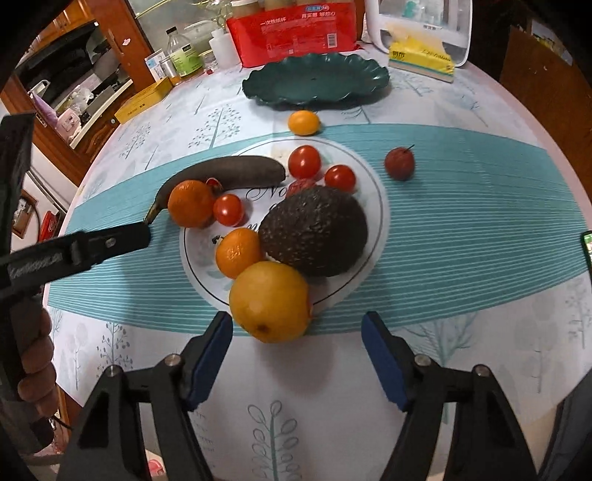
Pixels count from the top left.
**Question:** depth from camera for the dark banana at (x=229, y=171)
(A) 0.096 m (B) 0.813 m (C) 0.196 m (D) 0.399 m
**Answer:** C

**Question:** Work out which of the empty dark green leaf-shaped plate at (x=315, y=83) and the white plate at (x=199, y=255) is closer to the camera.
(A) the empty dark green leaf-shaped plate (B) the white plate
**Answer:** B

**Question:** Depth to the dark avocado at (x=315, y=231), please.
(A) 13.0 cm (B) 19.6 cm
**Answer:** A

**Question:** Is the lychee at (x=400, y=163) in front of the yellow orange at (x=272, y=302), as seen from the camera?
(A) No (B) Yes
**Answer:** A

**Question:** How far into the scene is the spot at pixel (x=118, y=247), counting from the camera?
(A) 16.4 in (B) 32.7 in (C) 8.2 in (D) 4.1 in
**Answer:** D

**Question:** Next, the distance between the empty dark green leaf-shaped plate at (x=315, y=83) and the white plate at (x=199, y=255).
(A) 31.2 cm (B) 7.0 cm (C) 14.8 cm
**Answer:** A

